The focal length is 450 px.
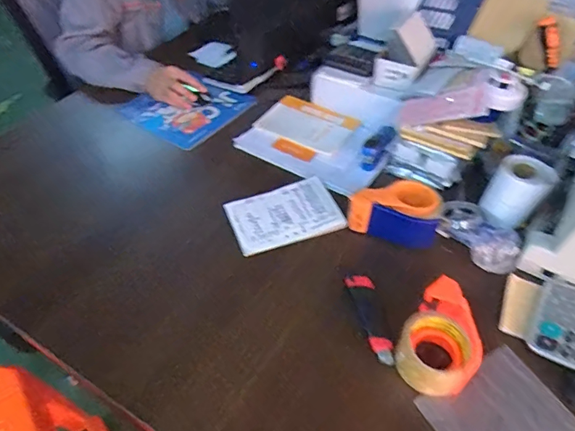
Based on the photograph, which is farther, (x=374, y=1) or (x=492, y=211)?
(x=374, y=1)

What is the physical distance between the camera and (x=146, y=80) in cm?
116.5

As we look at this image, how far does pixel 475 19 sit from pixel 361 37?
266 millimetres

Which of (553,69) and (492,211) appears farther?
(553,69)

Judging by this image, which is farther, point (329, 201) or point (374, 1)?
point (374, 1)

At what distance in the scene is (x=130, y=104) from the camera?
1.12 meters

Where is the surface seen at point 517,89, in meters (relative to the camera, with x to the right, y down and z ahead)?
(0.429, -0.234, 0.845)

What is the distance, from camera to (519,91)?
2.774 feet

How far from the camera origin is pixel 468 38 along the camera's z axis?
0.95m

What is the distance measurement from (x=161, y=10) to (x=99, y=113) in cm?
61.2

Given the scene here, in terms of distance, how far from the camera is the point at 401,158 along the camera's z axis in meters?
0.91

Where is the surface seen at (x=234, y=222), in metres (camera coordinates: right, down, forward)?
(-0.098, 0.012, 0.834)

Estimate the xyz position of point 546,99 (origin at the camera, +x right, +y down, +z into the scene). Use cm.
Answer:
(52.4, -23.5, 91.8)

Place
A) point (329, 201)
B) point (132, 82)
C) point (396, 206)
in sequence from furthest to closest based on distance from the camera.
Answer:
point (132, 82) > point (329, 201) > point (396, 206)

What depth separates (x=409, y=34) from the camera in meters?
0.96

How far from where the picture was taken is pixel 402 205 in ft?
2.52

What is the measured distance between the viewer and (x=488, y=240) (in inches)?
29.05

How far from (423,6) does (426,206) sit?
524mm

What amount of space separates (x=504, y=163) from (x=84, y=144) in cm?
91.9

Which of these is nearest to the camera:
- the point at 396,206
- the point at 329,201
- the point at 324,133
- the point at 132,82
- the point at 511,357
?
the point at 511,357

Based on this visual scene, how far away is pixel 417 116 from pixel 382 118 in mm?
83

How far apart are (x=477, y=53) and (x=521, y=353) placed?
60.3 centimetres

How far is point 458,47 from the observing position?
962 millimetres
